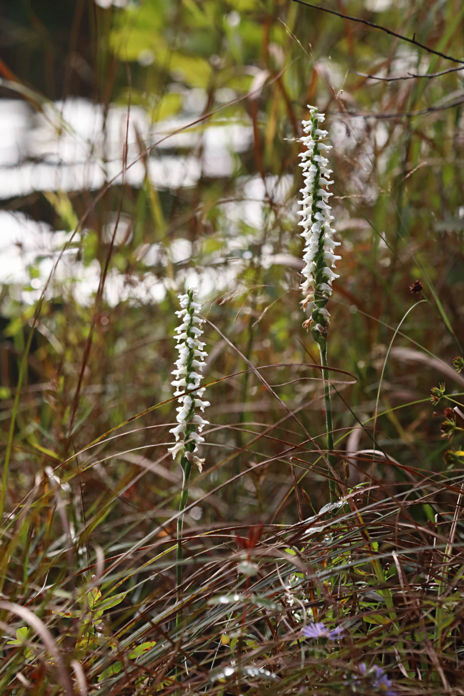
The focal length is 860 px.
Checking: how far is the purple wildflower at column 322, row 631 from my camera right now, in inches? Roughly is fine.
19

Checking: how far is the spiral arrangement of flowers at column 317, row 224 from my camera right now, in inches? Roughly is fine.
21

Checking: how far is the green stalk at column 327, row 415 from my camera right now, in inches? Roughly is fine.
21

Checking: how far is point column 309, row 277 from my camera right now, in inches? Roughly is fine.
21

